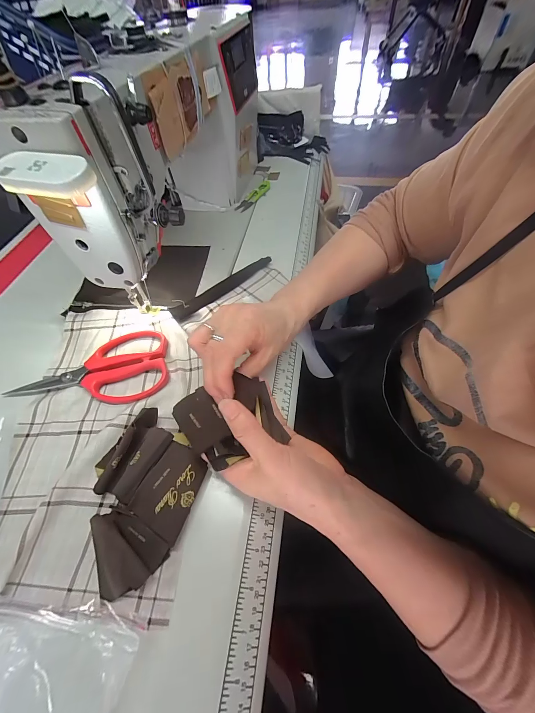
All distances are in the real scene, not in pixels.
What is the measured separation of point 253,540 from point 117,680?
0.367ft

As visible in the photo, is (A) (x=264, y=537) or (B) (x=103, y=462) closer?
(A) (x=264, y=537)

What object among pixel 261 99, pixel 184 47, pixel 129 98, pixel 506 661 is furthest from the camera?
pixel 261 99

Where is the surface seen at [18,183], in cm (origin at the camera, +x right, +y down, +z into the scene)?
(-16.9, -11.8, 19.4)

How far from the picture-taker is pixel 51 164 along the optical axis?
196 millimetres

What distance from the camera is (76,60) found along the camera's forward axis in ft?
0.921

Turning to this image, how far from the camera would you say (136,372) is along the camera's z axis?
0.332 meters

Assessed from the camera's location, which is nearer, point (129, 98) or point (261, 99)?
point (129, 98)

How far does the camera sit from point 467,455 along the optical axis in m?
0.218

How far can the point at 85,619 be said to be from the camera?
0.193 meters

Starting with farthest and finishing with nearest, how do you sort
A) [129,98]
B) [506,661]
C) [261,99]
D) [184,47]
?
1. [261,99]
2. [184,47]
3. [129,98]
4. [506,661]

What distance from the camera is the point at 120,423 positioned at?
29.4cm

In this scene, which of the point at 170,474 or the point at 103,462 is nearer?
the point at 170,474

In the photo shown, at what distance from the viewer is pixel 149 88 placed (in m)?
0.271

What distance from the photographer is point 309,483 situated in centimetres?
20.0

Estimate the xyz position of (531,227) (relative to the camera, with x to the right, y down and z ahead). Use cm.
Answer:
(17.2, -8.4, 18.6)

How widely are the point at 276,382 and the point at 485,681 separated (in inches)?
10.42

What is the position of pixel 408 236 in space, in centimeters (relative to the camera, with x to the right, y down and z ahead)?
(15.8, -13.5, 32.2)

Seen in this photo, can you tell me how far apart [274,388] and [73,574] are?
0.765 ft

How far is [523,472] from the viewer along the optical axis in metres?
0.179

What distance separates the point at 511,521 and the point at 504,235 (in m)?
0.190

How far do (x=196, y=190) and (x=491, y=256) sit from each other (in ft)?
1.506

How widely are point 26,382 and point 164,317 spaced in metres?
0.173
